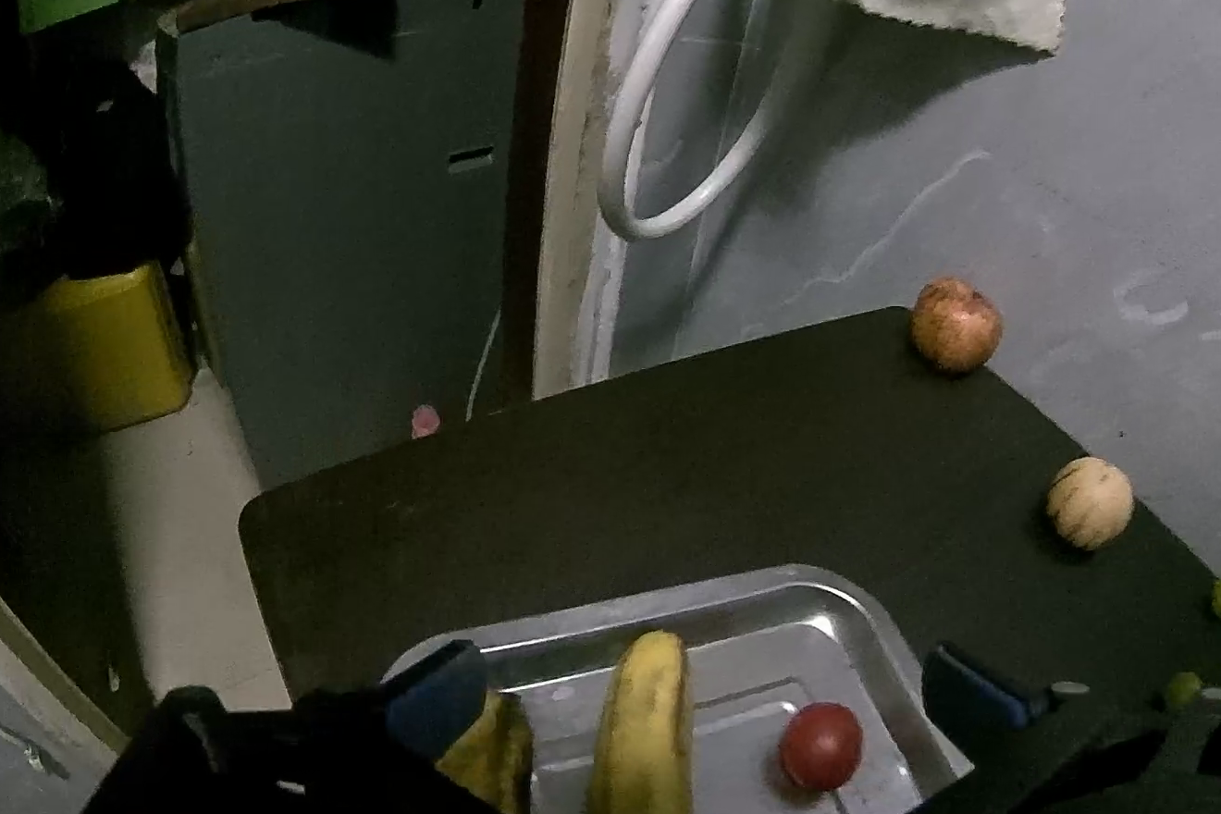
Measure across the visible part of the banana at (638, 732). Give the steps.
Real size ≈ 2.9 cm
Edge pixels: (598, 732), (691, 732)
Apparent size = 691 − 598 = 93 px
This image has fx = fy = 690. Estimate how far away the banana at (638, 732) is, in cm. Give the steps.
Depth = focal length × real size ÷ apparent size = 690 × 2.9 ÷ 93 = 21.5 cm
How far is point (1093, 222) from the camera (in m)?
0.370
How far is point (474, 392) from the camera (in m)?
1.170
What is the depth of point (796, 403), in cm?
38.8
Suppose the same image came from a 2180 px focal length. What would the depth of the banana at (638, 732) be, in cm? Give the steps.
Depth = focal length × real size ÷ apparent size = 2180 × 2.9 ÷ 93 = 68.0 cm
